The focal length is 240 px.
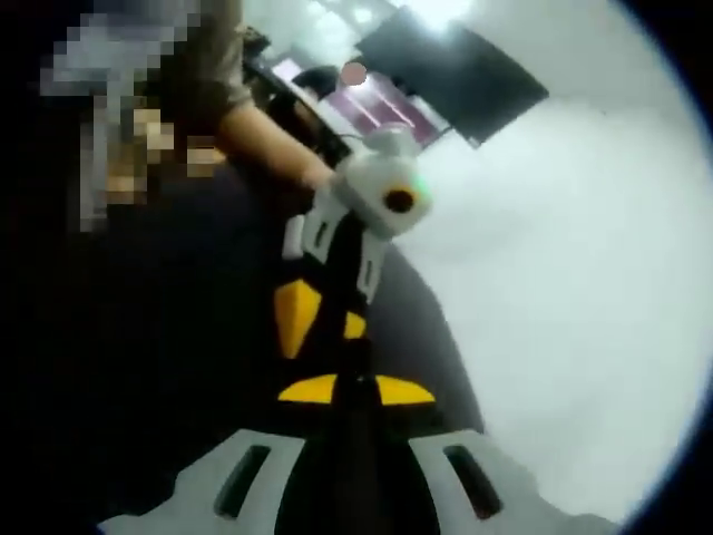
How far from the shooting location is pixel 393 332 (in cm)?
33.2

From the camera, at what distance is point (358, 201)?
0.19m

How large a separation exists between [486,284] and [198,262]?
0.81 metres

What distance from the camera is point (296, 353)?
135 millimetres

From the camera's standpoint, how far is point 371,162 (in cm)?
16.6

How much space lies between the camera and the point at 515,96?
1.475 feet

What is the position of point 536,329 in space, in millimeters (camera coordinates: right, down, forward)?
(482, 160, 484)

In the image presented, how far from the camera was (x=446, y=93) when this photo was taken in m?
0.57

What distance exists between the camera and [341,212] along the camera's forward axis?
7.86 inches

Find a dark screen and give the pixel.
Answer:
[446,67]

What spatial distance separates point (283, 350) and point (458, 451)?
4.63 inches

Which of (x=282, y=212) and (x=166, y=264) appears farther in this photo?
(x=282, y=212)

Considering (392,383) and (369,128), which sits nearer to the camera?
(392,383)

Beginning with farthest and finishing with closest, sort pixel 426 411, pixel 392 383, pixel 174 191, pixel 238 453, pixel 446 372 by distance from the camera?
pixel 446 372
pixel 174 191
pixel 392 383
pixel 426 411
pixel 238 453

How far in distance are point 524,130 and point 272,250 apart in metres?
1.68

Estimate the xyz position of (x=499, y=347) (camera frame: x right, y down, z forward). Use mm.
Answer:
(398, 216, 545)

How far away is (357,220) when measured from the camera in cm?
21.2

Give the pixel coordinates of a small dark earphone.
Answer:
(357, 376)

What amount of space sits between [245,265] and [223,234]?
3.3cm
